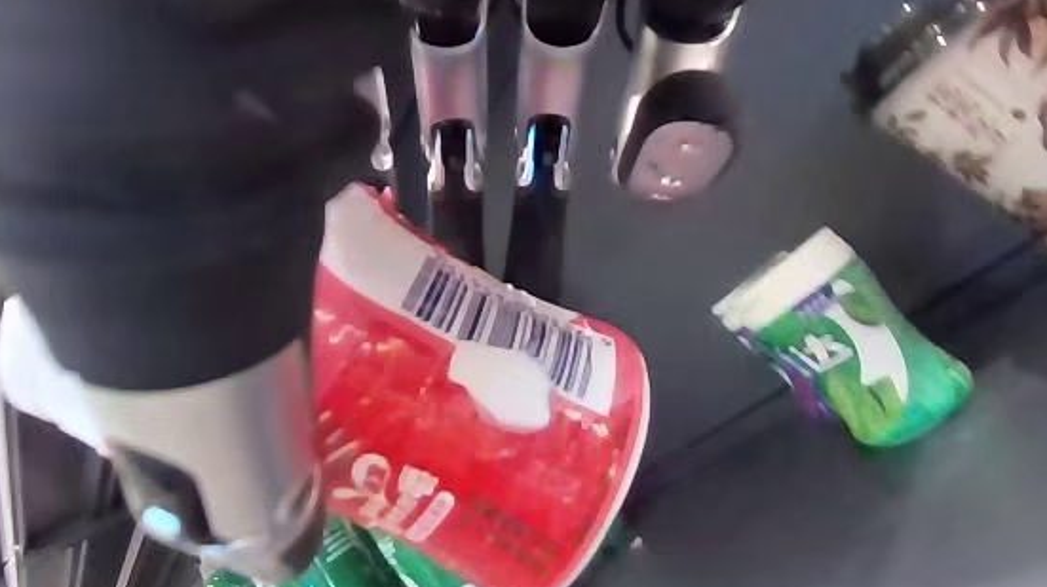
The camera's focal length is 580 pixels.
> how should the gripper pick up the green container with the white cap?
grip it gently around the middle so it doesn't get squashed or slip away.
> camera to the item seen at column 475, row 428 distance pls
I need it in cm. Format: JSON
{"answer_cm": 10.5}
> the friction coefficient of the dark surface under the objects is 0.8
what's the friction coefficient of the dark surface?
it's 0.8
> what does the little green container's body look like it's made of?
it looks like it's made of plastic.
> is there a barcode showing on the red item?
yes, there is
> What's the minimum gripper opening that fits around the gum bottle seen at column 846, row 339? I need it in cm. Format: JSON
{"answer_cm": 6.4}
